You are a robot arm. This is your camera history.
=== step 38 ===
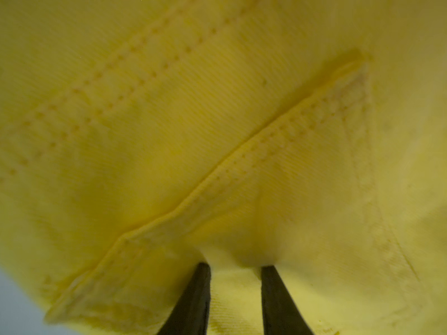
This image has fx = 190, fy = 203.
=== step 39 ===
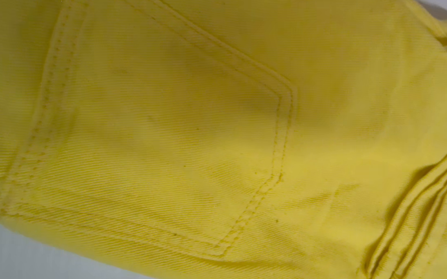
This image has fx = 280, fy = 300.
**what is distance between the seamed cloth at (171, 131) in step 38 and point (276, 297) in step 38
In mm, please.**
It's about 70 millimetres.

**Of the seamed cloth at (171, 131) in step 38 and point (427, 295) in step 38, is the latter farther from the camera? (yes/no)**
Yes.

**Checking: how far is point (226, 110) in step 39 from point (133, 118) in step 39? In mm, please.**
Looks like 51 millimetres.

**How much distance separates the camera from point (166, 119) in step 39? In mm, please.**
I'd estimate 172 millimetres.

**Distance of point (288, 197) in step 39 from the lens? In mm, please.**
The camera is 178 millimetres from point (288, 197) in step 39.

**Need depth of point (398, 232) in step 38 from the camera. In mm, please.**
85 millimetres or so.

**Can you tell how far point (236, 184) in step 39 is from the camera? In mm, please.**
I'd estimate 176 millimetres.

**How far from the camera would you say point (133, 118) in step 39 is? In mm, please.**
Somewhere near 172 millimetres.

